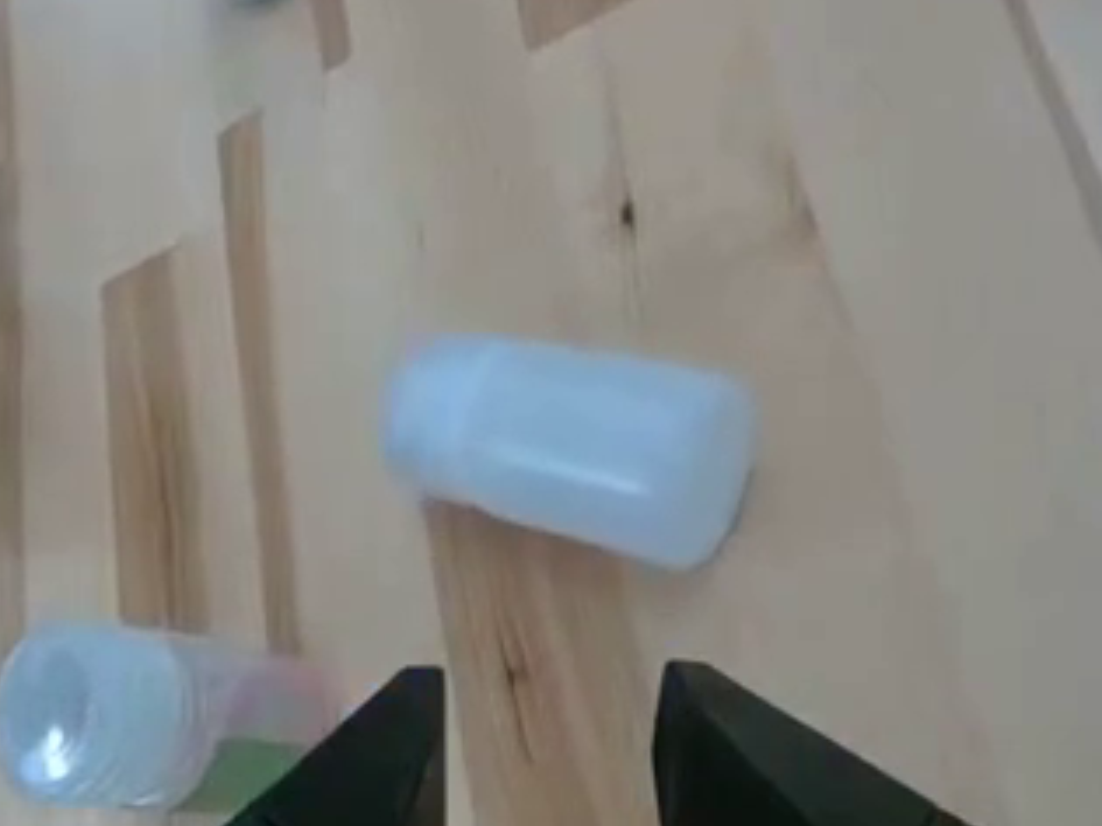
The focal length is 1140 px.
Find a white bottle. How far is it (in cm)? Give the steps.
Location: (585, 442)
Opposite edges: (391, 395), (744, 483)
Size in pixels = √((744 - 391)² + (483 - 395)²) = 364 px
Actual size ≈ 6.5 cm
Distance = focal length · actual size / size in pixels = 1140 · 6.5 / 364 = 20.4 cm
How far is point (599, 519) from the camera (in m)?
0.190
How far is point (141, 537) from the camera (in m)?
0.276
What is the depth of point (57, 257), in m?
0.319
